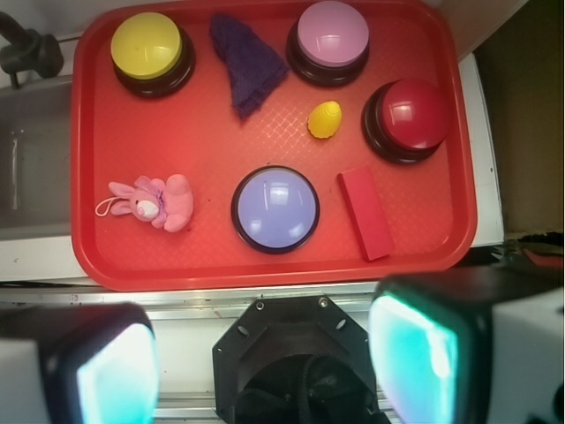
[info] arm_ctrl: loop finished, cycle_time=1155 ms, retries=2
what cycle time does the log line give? the log gives a cycle time of 1155 ms.
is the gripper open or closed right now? the gripper is open.
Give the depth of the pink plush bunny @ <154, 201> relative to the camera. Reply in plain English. Maybe 27 centimetres.
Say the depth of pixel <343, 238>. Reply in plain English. It's roughly 29 centimetres from the lens.
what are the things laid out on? a red plastic tray
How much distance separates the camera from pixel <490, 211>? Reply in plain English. Maybe 31 centimetres.
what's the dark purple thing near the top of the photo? a piece of cloth
